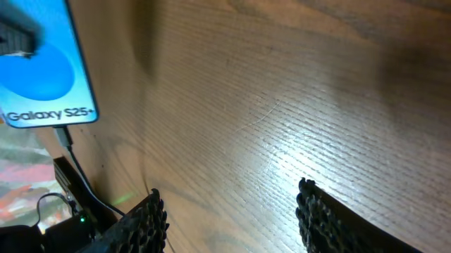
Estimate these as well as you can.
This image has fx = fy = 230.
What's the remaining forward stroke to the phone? 11.0 cm
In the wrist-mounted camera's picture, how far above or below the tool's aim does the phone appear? up: 1.2 cm
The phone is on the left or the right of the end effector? left
